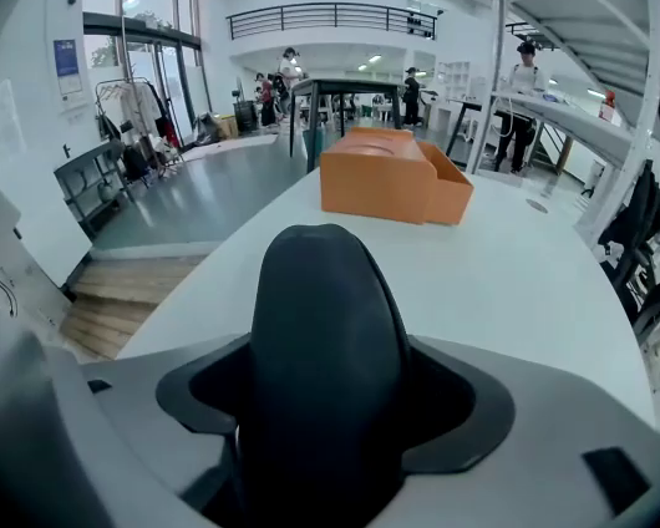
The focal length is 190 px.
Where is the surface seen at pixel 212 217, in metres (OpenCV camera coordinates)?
(-0.829, -0.313, 1.178)

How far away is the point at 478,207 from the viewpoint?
26.5cm

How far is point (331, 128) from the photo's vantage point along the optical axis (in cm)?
305.5

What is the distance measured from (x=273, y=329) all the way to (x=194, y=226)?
138.3 centimetres

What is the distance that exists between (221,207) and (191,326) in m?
1.40

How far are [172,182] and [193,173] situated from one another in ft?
0.97

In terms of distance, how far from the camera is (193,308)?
0.16 m

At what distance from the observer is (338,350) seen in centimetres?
8.6

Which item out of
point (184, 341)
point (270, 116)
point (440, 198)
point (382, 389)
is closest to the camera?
point (382, 389)

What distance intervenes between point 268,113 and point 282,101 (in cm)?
184.6

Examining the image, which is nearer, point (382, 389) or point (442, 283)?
point (382, 389)

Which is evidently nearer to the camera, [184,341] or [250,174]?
[184,341]

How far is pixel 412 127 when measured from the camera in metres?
3.83

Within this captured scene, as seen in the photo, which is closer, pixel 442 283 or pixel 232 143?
pixel 442 283

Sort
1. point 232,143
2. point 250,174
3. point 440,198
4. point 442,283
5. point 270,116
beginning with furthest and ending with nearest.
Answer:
point 270,116 → point 232,143 → point 250,174 → point 440,198 → point 442,283

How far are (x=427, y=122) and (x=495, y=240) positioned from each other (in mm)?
5989

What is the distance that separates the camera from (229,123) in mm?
3247

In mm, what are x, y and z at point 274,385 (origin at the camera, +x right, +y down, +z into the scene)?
(-28, 61, 86)

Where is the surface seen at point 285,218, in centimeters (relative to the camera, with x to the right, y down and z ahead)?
(-6.2, -6.3, 25.5)

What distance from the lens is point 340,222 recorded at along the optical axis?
9.52 inches

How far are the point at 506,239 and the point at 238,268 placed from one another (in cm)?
34.9

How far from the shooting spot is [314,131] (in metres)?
0.91

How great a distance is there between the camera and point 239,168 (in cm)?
187.0
